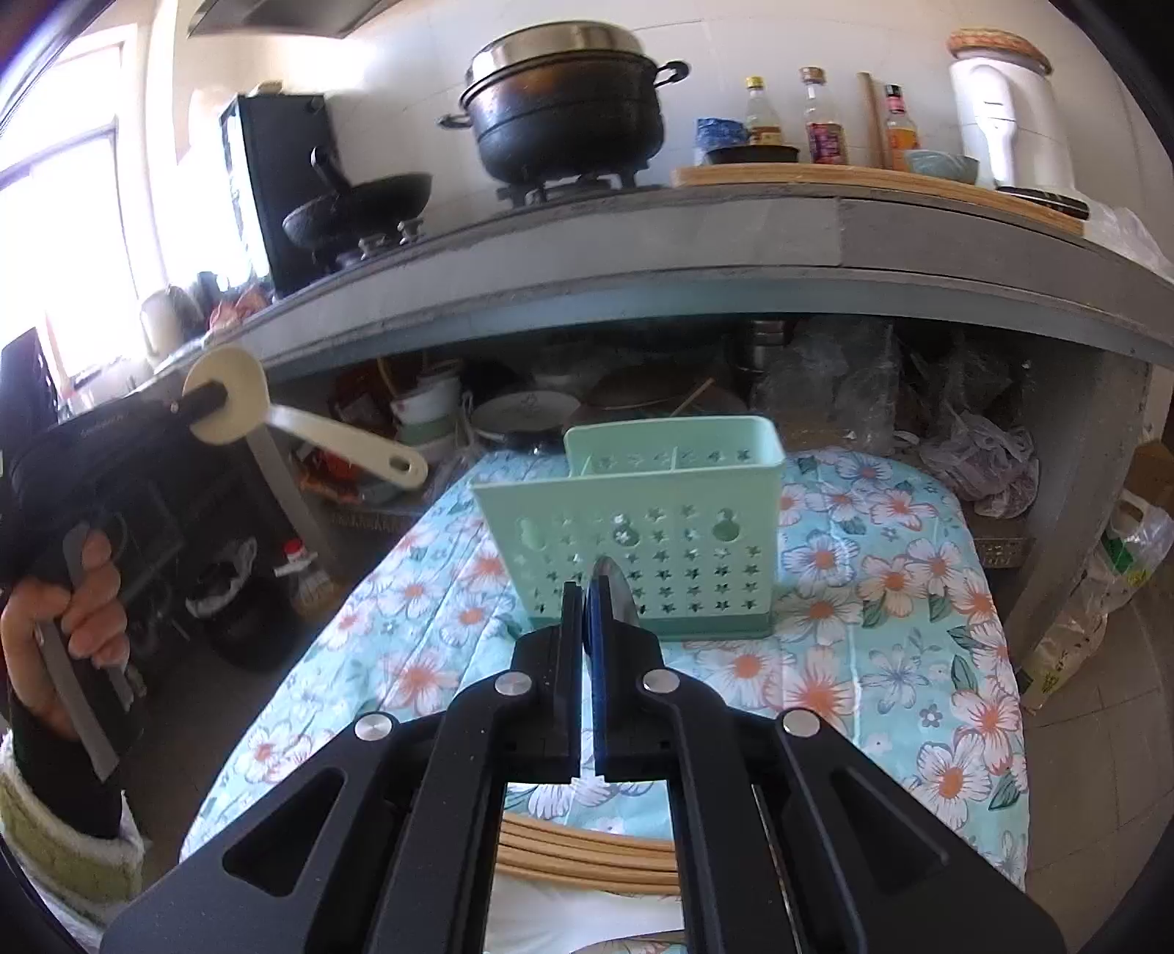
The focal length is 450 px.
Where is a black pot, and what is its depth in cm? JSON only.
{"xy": [565, 110], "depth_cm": 40.5}
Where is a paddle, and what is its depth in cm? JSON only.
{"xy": [330, 436], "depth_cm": 17.5}
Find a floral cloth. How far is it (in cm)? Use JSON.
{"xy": [880, 587], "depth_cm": 28.0}
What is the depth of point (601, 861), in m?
0.174
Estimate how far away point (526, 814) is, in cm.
21.0
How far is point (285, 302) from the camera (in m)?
0.482
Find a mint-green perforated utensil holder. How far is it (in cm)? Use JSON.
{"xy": [646, 514], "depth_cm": 25.3}
